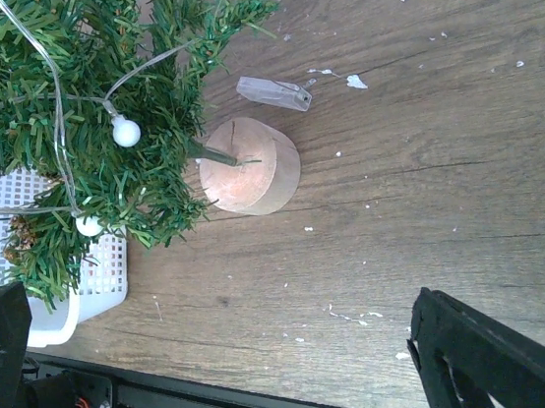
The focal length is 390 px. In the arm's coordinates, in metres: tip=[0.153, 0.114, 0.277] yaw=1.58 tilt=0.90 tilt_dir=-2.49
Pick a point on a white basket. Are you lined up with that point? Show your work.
White basket: pixel (102, 291)
Spot straight below the gripper: (440, 284)
Gap right in the image ≈ -0.360 m
Gap up in the image ≈ -0.017 m
Image right, in the arm's axes = (cos(yaw), sin(yaw)) = (cos(1.58), sin(1.58)) = (-0.009, 1.000)
Image up, in the arm's axes = (-sin(yaw), cos(yaw)) = (-1.000, -0.009)
Move = gap right × image right + gap up × image up = -0.360 × (-0.009, 1.000) + (-0.017) × (-1.000, -0.009) = (0.020, -0.360) m
Goal = tip + move = (0.153, 0.114) + (0.020, -0.360) = (0.173, -0.246) m
Distance to move = √(0.020² + (-0.360)²) = 0.361 m
Lined up (within 0.02 m)? 0.361 ≥ 0.02, so no
